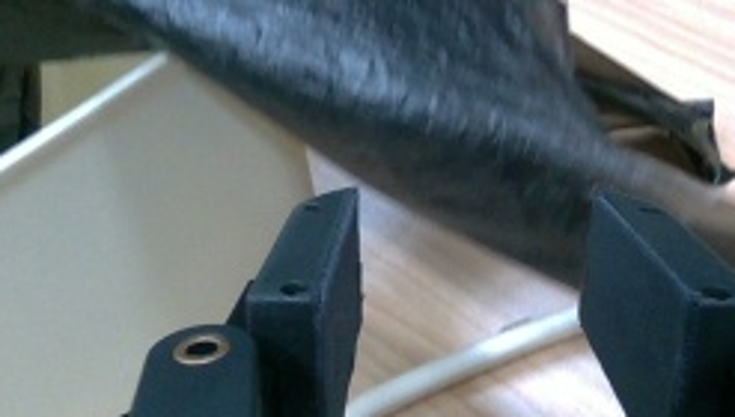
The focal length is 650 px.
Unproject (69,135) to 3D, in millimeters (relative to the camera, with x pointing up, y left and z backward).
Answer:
(16, 66, -148)

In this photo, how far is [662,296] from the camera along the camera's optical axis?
7.5 centimetres

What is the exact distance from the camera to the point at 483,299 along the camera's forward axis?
0.260m

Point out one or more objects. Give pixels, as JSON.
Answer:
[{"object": "black film", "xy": [376, 49]}]

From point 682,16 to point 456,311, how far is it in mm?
227

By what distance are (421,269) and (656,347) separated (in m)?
0.197

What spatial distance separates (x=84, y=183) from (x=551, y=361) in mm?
172

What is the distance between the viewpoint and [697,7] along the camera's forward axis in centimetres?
35.6

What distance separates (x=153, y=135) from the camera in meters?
0.162

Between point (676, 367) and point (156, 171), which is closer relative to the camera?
point (676, 367)

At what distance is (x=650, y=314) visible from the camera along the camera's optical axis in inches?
3.06

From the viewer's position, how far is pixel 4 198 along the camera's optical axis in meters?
0.146

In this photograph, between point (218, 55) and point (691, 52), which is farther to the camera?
point (691, 52)

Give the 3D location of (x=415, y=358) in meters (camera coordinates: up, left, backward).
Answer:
(-0.058, -0.019, -0.248)

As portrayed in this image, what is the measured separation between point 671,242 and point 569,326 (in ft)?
0.559

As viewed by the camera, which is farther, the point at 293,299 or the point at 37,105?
the point at 37,105

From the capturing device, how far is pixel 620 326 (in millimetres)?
86

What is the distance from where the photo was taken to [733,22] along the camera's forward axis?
345mm
